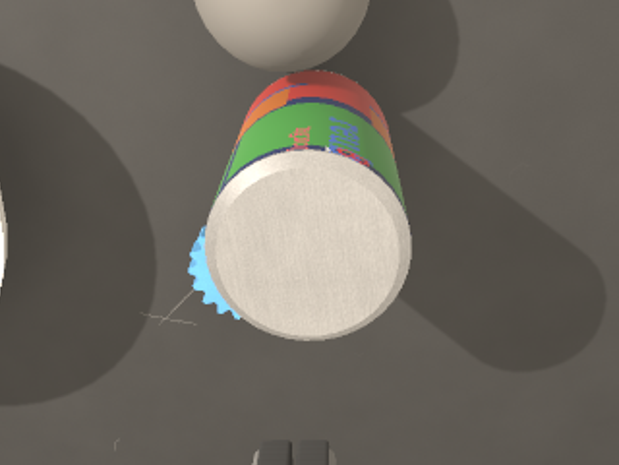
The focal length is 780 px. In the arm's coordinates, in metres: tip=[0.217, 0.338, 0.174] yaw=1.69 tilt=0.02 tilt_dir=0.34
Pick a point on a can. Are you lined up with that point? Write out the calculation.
Can: at (310, 212)
Spot straight below the gripper: (308, 258)
Error right in the picture ≈ 0.001 m
Error up in the picture ≈ 0.016 m
Picture right, in the arm's axes = (cos(yaw), sin(yaw)) = (cos(1.69), sin(1.69)) = (-0.119, 0.993)
Picture up, in the arm's axes = (-sin(yaw), cos(yaw)) = (-0.993, -0.119)
Move = error right × picture right + error up × picture up = 0.001 × (-0.119, 0.993) + 0.016 × (-0.993, -0.119) = (-0.016, -0.001) m
Goal = tip + move = (0.217, 0.338) + (-0.016, -0.001) = (0.201, 0.337) m
Distance to move = √((-0.016)² + (-0.001)²) = 0.016 m
Lined up (within 0.02 m)? 0.016 < 0.02, so yes
